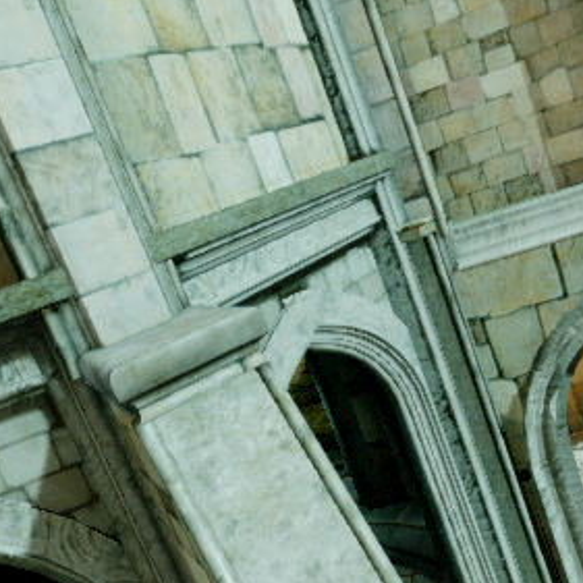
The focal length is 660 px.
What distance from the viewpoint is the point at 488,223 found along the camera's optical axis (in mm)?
7230

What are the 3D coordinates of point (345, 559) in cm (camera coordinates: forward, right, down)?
(357, 31, 143)

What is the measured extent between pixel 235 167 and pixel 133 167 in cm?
101

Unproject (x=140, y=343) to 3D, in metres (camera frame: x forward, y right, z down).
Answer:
(4.07, -0.85, 0.30)

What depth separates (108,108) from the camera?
16.6 ft

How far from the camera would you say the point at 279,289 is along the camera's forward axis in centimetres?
610

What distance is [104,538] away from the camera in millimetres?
4972

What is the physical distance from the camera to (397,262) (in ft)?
23.6

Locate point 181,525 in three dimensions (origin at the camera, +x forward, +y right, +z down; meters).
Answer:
(4.16, -0.62, 1.40)

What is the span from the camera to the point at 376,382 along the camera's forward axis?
26.3 feet

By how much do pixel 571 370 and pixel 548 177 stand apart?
2.24 meters

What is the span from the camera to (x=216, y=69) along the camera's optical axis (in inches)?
231

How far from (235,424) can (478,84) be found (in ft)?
16.7

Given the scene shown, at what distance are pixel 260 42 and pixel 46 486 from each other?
165 inches

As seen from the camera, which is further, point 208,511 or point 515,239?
point 515,239

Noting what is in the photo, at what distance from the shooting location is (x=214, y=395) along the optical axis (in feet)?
12.6

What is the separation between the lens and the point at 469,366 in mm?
7294

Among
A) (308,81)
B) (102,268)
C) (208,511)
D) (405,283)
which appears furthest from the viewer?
(405,283)

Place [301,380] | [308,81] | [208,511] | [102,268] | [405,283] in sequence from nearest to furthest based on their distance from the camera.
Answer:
[208,511]
[102,268]
[308,81]
[405,283]
[301,380]

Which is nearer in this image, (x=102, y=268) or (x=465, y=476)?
(x=102, y=268)

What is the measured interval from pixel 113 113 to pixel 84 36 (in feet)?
1.85

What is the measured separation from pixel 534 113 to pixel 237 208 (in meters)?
3.76

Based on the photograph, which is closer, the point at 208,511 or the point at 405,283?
the point at 208,511
